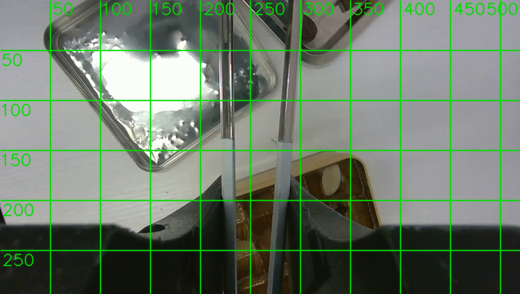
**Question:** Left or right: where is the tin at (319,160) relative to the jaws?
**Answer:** Right.

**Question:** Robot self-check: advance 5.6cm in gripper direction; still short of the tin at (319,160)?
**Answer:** Yes.

